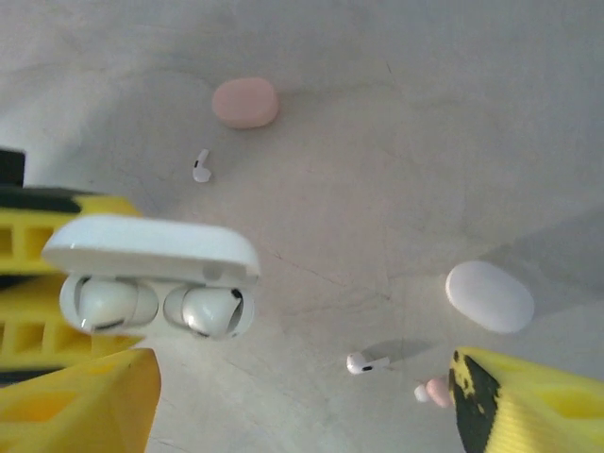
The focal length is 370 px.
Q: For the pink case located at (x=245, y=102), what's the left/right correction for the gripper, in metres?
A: left 0.049
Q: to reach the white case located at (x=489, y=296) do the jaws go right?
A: Yes
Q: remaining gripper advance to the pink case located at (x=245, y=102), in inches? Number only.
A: 10.8
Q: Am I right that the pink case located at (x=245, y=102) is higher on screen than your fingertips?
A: Yes
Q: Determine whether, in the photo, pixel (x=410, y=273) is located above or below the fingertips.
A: Above
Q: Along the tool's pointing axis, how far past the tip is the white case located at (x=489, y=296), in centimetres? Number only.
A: 14.4
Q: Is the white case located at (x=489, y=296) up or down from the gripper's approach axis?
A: down
